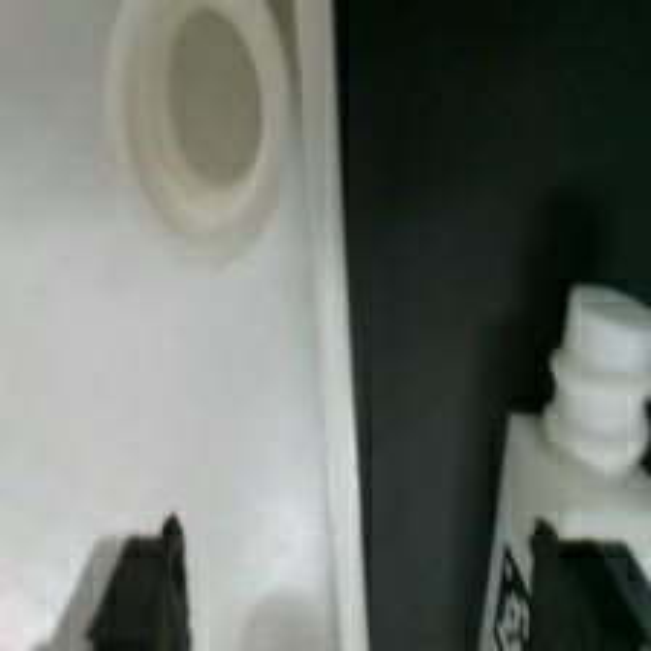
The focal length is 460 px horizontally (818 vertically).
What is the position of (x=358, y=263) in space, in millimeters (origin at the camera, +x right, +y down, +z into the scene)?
(7, -8, 113)

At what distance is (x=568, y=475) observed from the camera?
114 mm

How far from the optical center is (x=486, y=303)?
0.392 ft

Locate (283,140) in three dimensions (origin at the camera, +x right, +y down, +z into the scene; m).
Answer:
(-0.011, -0.023, 0.103)

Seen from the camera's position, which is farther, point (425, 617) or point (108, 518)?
point (425, 617)

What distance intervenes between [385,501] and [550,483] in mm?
42

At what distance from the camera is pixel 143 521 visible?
12.0 centimetres

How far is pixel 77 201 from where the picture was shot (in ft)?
0.334

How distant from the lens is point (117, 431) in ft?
0.375

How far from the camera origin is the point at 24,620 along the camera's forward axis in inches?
4.84

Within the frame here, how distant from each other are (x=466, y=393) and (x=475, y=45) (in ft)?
0.166

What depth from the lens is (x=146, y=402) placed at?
0.372 feet

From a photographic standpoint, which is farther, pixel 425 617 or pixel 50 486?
pixel 425 617

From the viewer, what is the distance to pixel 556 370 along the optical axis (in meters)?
0.119

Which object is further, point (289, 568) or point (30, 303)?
point (289, 568)

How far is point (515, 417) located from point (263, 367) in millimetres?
70

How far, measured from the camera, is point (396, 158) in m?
0.109

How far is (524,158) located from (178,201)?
0.270 feet

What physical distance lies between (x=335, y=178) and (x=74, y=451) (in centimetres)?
7.5

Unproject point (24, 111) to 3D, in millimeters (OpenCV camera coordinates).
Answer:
(-64, -25, 97)
